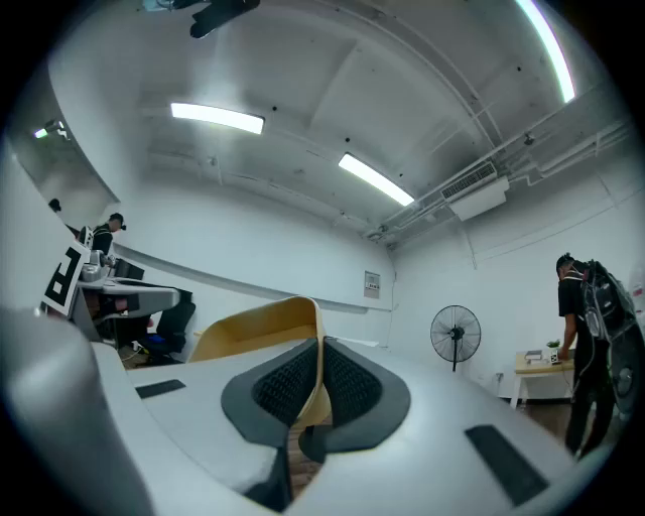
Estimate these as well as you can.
Which is further into the scene, the point at (263, 237) or the point at (355, 261)?
Answer:
the point at (355, 261)
Estimate the distance that separates the point at (418, 334) and the point at (211, 189).
Answer:
4.91 metres
What's the depth to the point at (418, 334)?
Answer:
2.60 metres
Now find how far the point at (263, 237) is from the point at (353, 240).
Answer:
1.94 metres
